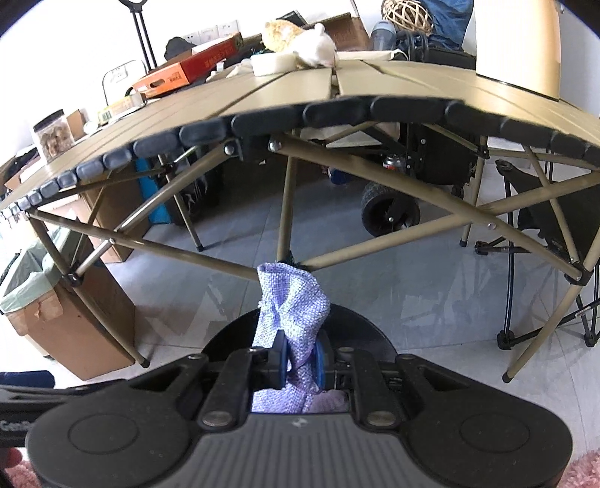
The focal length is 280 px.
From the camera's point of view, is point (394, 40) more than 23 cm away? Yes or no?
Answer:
Yes
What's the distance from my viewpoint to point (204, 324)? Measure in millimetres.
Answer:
Approx. 655 mm
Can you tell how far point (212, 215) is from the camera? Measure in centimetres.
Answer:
Approx. 102.7 cm
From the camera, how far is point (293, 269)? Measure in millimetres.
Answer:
Approx. 151 mm
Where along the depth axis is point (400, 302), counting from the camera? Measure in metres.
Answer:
Approx. 0.626 m
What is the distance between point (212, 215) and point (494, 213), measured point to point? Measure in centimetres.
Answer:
Approx. 98.5 cm
